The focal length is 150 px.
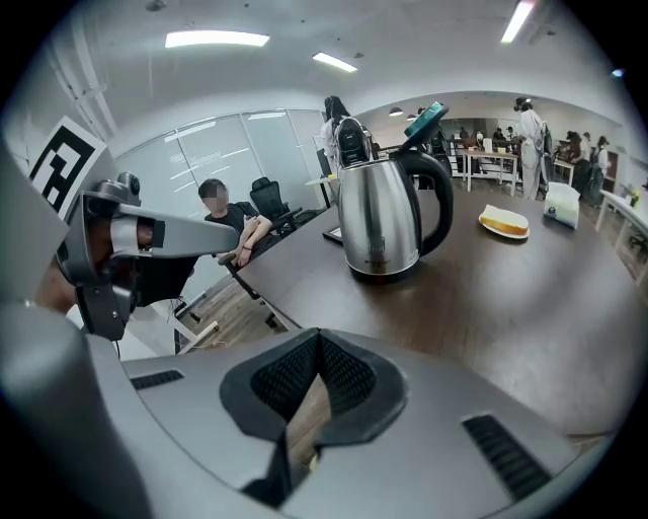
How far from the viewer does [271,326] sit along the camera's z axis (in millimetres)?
1235

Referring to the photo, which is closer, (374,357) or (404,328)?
(374,357)

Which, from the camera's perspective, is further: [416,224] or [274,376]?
[416,224]

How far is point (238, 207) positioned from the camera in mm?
1213

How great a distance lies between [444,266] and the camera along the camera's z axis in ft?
0.816

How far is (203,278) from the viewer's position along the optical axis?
2.043 metres

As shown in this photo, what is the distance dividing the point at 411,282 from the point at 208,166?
2.978m

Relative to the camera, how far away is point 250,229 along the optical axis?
1.136 meters

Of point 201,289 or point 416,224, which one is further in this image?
point 201,289

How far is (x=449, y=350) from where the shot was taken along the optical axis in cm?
14.7

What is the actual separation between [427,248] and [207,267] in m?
2.732

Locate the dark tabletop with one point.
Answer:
(527, 293)

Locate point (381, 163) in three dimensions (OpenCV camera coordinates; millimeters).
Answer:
(85, -141, 193)

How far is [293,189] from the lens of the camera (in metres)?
3.047

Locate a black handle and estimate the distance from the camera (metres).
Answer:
(444, 207), 0.218 metres

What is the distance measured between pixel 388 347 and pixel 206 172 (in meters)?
2.961

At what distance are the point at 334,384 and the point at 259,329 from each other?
1.401 meters

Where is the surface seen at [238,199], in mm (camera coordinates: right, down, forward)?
(-1451, -1059, 2333)

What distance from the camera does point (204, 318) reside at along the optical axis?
5.139 ft
